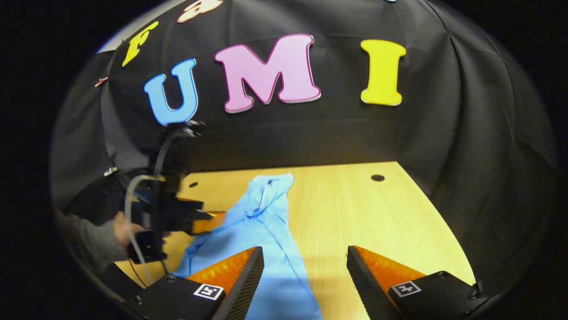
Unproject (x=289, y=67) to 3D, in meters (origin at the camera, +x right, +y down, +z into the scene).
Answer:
(0.009, -0.360, 0.512)

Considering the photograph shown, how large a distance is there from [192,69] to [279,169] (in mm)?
623

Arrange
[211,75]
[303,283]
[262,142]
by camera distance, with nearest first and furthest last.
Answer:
[303,283], [211,75], [262,142]

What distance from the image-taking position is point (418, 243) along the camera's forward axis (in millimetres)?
243

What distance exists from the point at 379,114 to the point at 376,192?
33.6 centimetres

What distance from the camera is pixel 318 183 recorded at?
58.7 cm

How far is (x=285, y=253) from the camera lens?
315mm

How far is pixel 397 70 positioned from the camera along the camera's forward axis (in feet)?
1.454

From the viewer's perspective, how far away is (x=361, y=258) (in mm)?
103

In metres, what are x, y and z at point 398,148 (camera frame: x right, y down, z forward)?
(0.487, -0.068, 0.622)

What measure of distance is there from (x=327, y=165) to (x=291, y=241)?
1.470 feet

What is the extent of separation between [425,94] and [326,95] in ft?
1.376

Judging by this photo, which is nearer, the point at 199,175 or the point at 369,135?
the point at 369,135

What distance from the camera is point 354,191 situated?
1.632ft

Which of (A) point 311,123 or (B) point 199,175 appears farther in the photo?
(B) point 199,175

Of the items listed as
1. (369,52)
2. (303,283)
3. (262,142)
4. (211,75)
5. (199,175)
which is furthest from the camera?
(199,175)

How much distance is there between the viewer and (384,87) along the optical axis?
495 mm

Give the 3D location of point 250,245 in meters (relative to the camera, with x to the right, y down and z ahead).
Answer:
(-0.085, 0.224, 0.354)

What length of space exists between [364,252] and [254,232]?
341 mm

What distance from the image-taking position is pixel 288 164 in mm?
749

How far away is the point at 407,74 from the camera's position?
0.442 metres

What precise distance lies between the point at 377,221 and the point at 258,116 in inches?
21.88

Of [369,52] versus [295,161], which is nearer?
[369,52]
